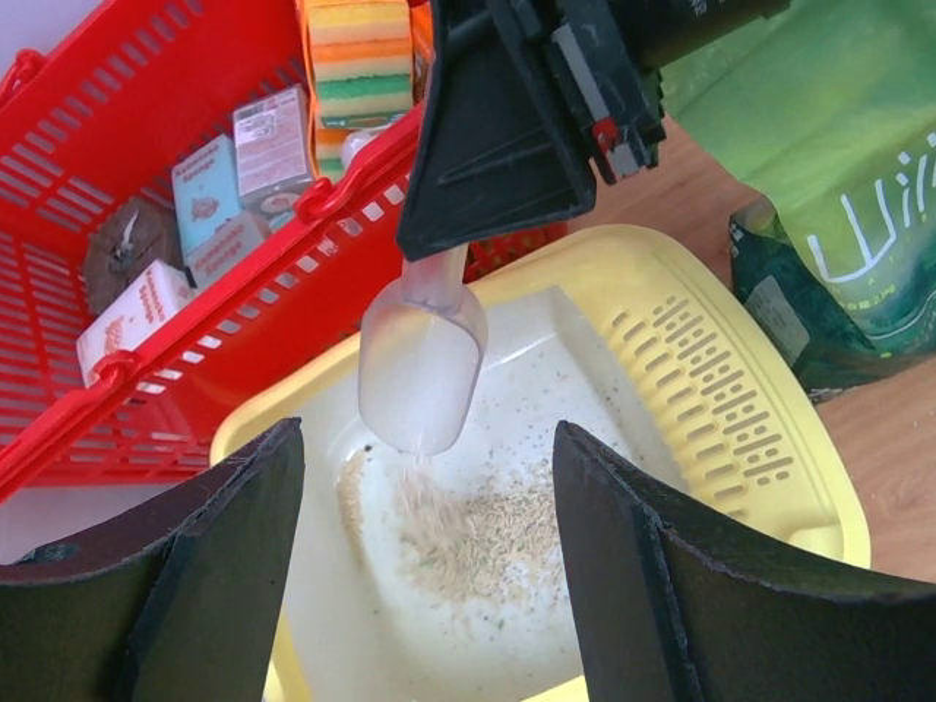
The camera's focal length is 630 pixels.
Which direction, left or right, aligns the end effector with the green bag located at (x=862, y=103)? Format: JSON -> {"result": "right"}
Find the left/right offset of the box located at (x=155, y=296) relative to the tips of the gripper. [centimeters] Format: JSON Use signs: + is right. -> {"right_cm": -21.7}
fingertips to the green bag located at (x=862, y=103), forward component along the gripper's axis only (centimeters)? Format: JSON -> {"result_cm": 14.4}
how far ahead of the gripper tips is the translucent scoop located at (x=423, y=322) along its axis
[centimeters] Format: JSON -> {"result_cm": 10.5}
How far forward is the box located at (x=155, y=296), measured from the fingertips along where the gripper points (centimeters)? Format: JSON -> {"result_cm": 26.7}
